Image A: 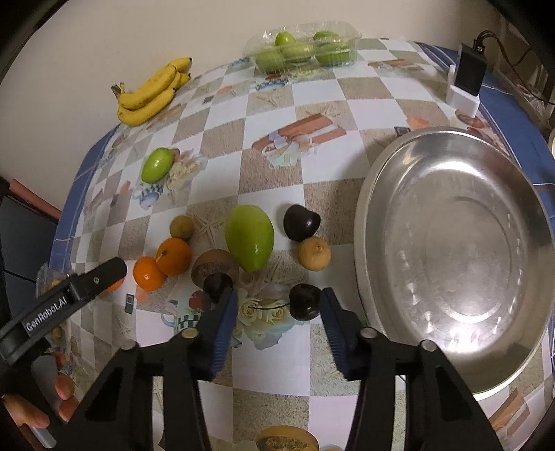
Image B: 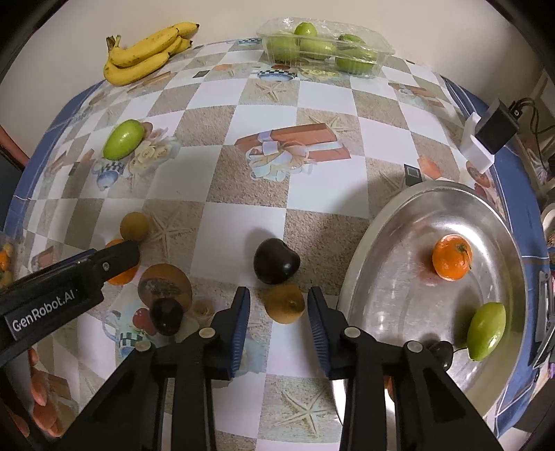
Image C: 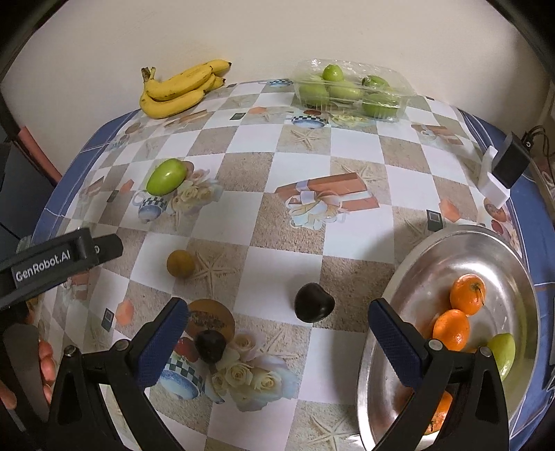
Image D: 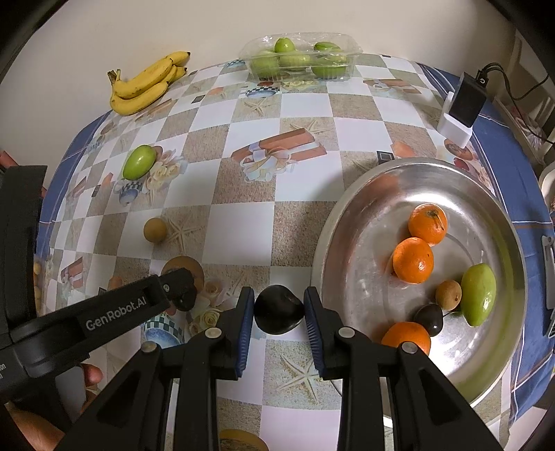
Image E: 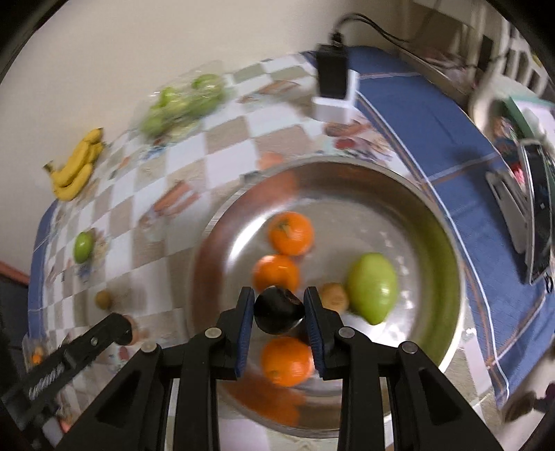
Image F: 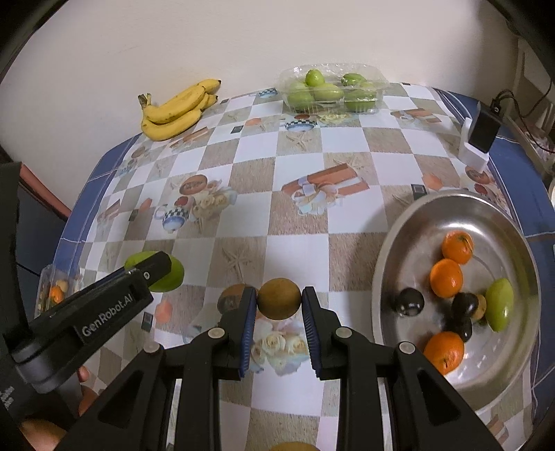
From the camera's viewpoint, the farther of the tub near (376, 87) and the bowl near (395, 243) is the tub.
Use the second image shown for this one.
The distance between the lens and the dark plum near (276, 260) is 12.9 centimeters.
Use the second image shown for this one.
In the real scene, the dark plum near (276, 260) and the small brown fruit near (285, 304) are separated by 2.7 centimeters, point to point.
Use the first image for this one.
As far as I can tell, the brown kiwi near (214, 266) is 19.3 centimeters from the camera.
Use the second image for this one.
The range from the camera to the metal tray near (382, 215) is 12.4 centimeters.
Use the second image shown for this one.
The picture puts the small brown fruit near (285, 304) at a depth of 12.4 centimeters.
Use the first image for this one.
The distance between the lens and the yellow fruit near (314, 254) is 14.8 centimeters.
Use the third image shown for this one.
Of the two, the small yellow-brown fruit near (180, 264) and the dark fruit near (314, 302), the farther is the small yellow-brown fruit.
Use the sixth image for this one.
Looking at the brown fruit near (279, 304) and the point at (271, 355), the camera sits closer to the brown fruit near (279, 304).
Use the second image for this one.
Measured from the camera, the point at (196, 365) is 6.0 centimeters away.
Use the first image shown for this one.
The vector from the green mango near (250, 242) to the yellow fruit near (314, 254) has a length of 4.7 centimeters.
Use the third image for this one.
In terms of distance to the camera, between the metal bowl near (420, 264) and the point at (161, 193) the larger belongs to the point at (161, 193).
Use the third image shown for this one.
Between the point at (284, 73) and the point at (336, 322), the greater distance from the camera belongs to the point at (284, 73).
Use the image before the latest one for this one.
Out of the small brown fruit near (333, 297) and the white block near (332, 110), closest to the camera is the small brown fruit.
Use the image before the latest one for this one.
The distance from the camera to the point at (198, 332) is 15.6 centimeters.
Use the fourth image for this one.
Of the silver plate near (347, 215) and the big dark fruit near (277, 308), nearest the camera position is the big dark fruit.
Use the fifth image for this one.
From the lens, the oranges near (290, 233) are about 16.4 centimeters away.
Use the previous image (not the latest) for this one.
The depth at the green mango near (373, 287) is 13.3 centimeters.
